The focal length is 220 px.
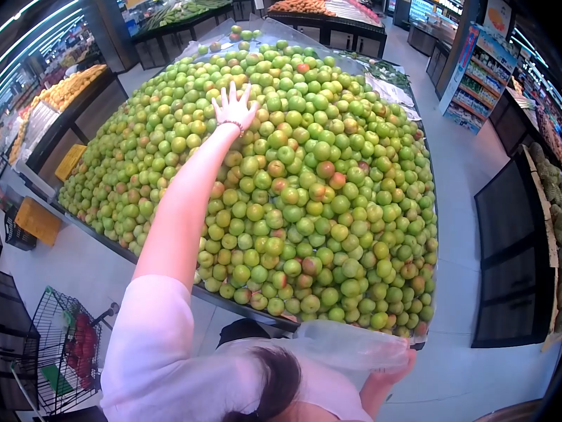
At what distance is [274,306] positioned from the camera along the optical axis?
45.2cm

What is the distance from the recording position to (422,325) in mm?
407

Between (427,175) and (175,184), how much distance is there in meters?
0.666

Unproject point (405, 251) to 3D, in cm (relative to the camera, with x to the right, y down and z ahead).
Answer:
(30.1, 9.2, 45.0)

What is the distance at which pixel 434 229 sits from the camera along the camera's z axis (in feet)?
1.690

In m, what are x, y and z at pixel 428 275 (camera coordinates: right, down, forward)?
(0.387, 0.160, 0.448)

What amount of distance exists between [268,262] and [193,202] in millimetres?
245

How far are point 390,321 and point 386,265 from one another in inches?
5.55

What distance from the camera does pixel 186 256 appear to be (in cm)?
23.6

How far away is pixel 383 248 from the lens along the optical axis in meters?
0.440

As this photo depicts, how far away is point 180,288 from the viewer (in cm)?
18.9

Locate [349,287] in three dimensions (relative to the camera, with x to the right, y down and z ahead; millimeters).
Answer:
(150, 161, 426)

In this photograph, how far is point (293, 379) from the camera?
0.576ft

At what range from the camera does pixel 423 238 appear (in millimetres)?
481

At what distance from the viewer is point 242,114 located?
441 mm
